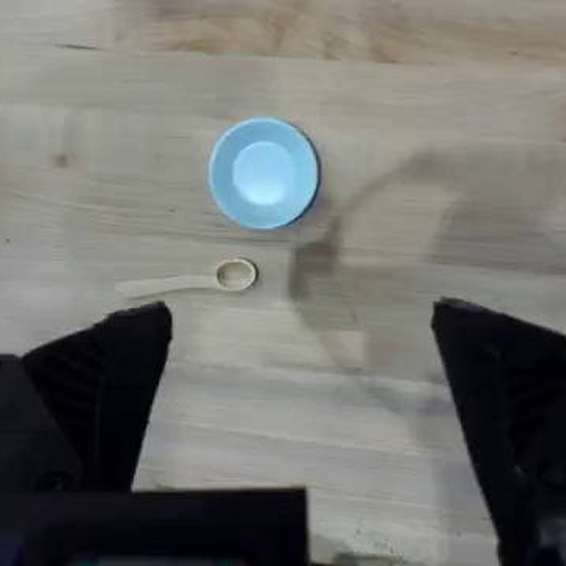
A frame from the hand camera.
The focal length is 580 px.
Question: How far should the jaws open to grab the light blue plate located at 264,162? Give it in centimetres. Tell me briefly.
Answer: About 7.9 cm.

